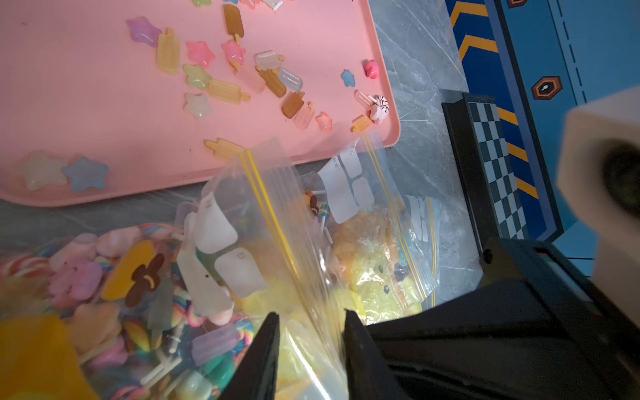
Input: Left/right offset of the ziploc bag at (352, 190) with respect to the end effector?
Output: right: 3.7cm
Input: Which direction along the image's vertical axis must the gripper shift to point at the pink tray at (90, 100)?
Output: up
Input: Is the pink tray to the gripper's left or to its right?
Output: left
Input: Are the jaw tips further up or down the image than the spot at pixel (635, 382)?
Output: up
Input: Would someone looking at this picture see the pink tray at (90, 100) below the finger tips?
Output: no
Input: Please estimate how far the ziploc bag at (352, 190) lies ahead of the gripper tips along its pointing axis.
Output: about 13.2cm
